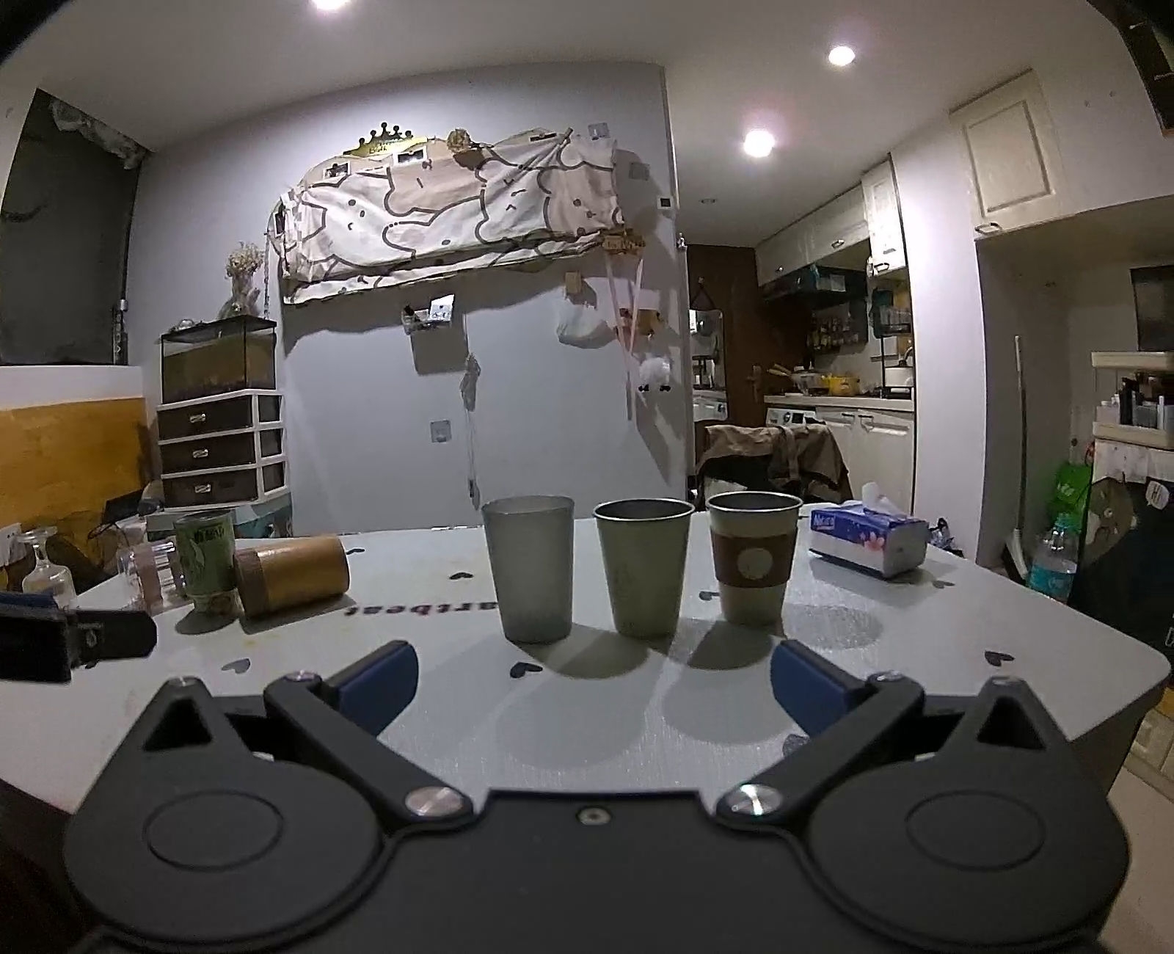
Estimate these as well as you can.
Prompt: If you cut the photo in half but wanted to keep the tissue pack, which half would you keep, right or left?
Response: right

Prompt: If sunlight bounced off a mirror at the tissue pack and landed on the metal cup at (642,534), which way in the frame would the reflected light travel, left or right?
Response: left

